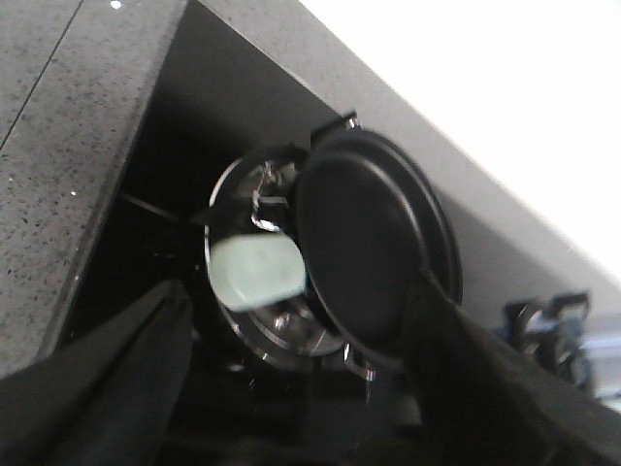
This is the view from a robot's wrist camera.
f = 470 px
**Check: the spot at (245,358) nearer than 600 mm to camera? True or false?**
True

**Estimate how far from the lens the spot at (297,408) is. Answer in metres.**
Maybe 0.340 m.

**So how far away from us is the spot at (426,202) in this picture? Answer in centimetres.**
Approximately 38.1 cm.

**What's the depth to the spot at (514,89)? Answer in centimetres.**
Maybe 55.9 cm.

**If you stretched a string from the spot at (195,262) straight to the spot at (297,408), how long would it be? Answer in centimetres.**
~12.7 cm

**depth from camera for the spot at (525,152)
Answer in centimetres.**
66.0 cm from the camera.

